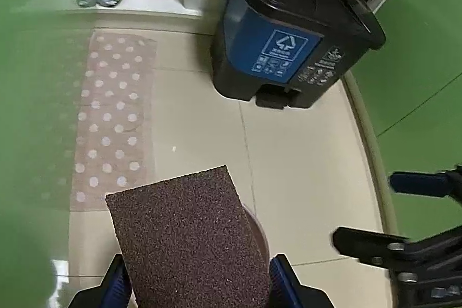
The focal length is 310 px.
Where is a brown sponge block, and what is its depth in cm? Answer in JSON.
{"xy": [195, 264], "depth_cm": 10.4}
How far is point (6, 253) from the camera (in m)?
0.253
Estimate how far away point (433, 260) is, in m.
0.116
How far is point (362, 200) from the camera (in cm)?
89.2
